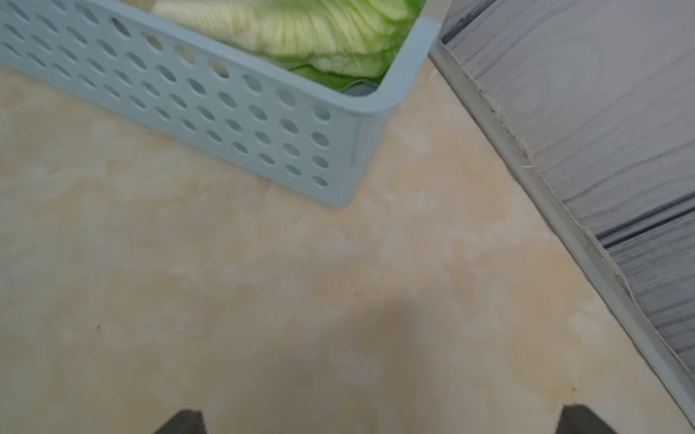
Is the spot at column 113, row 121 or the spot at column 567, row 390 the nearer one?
The spot at column 567, row 390 is the nearer one.

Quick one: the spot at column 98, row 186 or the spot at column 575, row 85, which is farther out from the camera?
The spot at column 575, row 85 is the more distant one.

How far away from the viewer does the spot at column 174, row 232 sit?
About 187 millimeters from the camera.

